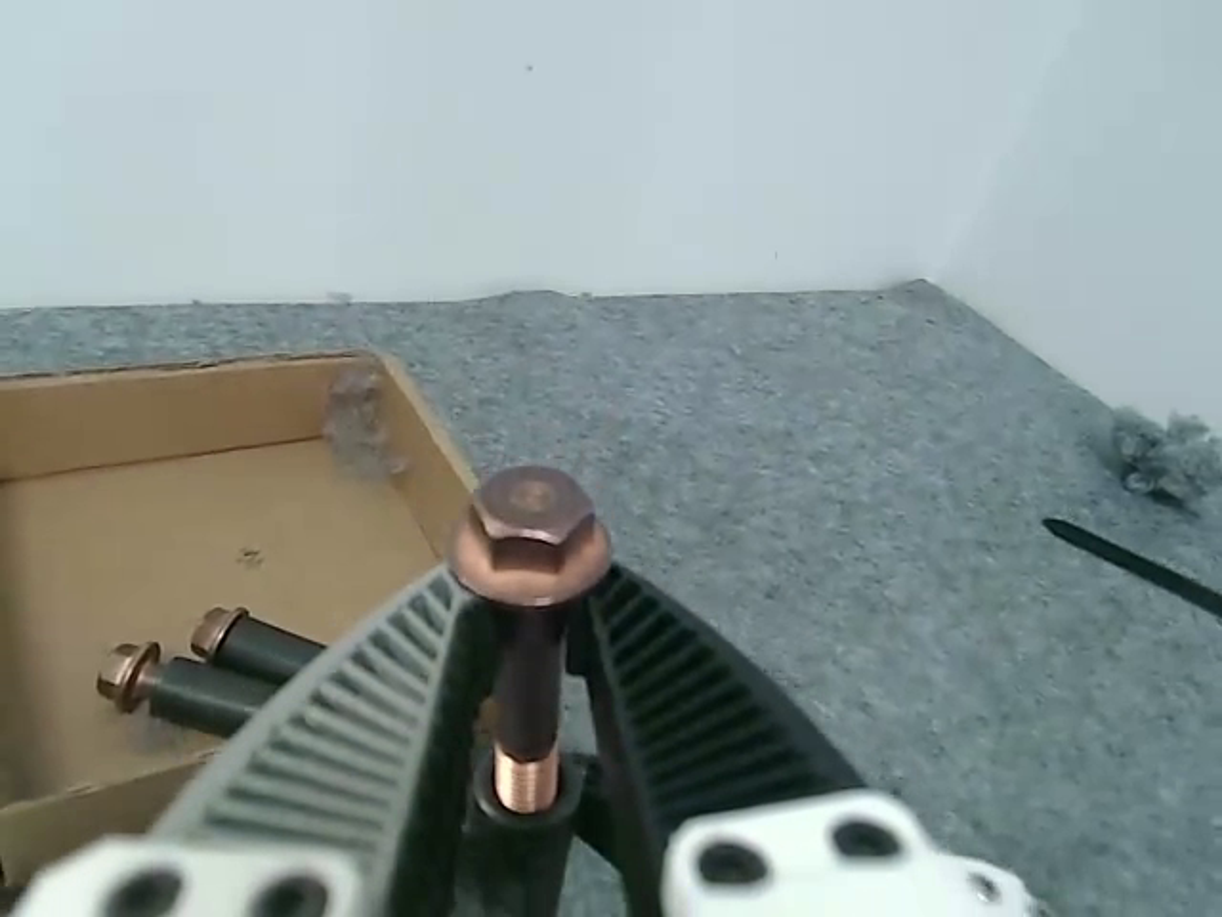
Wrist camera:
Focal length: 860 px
Give your best guess for how wide the copper bolt at (125, 677) is. Give it in centimetres.
Answer: 1.3 cm
Which of the copper bolt at (125, 677) and the copper-coloured hex-flange bolt at (531, 545) is at the greater distance from the camera?
A: the copper-coloured hex-flange bolt
B: the copper bolt
Answer: B
dist the cardboard box at (172, 491) to the copper bolt at (125, 677)?
A: 19.2 cm
B: 9.7 cm
Answer: B
Let me know the depth of the cardboard box at (172, 491).
A: 30.9 cm
B: 52.0 cm
Answer: A
